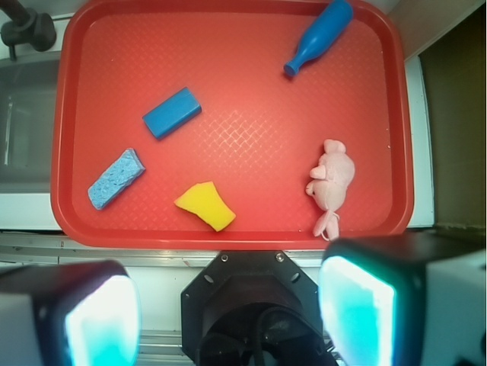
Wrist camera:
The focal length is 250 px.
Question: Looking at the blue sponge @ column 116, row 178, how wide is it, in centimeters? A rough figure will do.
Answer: 3 cm.

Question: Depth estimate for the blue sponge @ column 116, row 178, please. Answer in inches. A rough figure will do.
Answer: 11 in.

